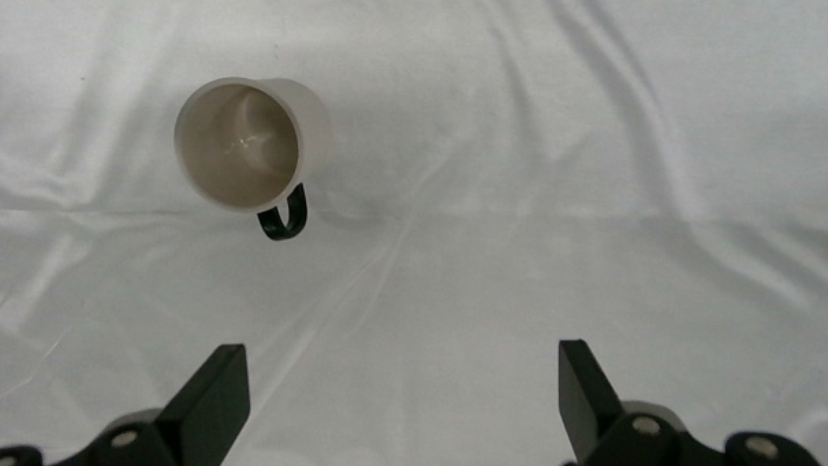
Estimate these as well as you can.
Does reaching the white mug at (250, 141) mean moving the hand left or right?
Left, I think.

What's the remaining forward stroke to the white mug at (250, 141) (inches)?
About 11.1 inches.

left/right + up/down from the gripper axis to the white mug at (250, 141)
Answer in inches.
Shift 5.7 inches to the left and 1.6 inches up.

